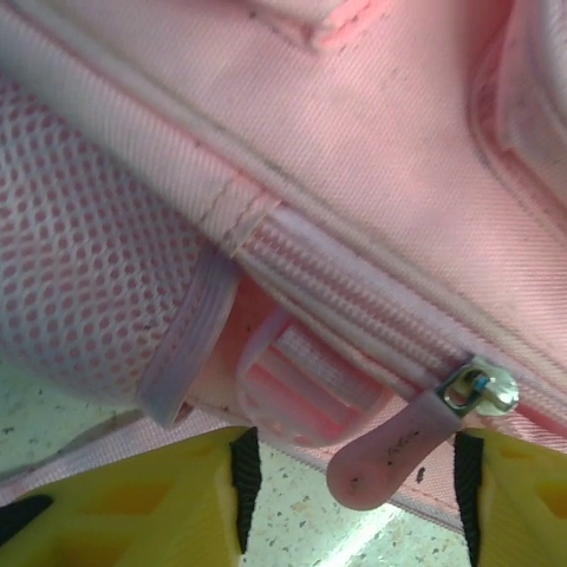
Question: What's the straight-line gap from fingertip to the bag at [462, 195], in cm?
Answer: Distance is 5.5 centimetres.

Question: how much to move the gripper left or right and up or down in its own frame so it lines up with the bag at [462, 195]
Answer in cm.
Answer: Move 2.0 centimetres right and 4.9 centimetres up.

